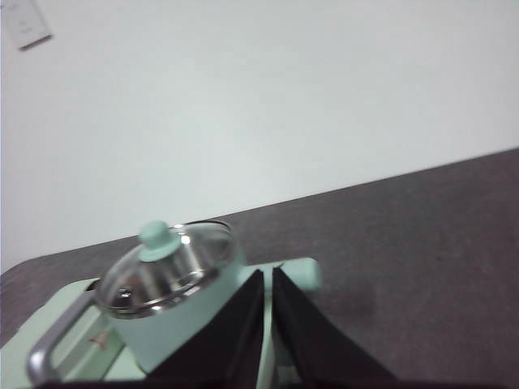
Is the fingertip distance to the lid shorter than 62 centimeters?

Yes.

